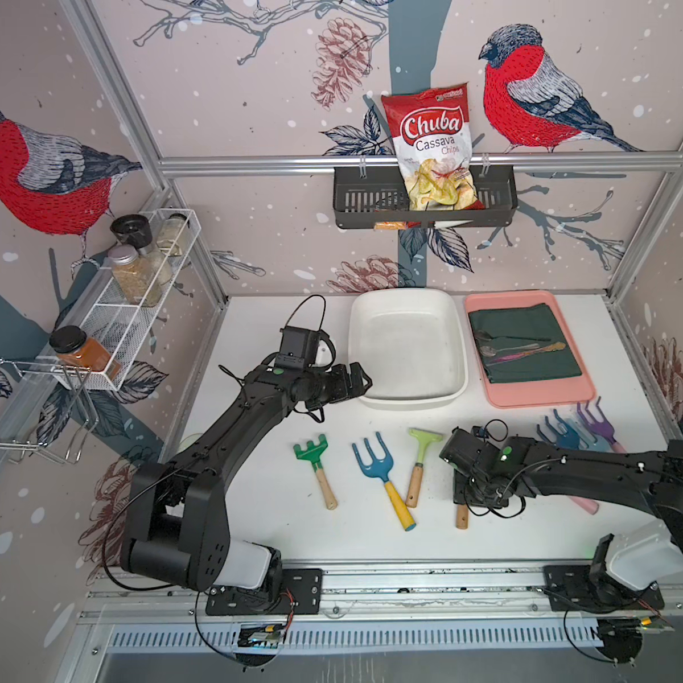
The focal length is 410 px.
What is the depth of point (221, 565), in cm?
46.7
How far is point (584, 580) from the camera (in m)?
0.75
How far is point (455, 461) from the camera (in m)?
0.69
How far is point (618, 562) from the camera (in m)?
0.61
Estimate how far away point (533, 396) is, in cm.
99.8
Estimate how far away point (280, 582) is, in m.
0.69
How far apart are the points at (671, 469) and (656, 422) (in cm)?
57.6
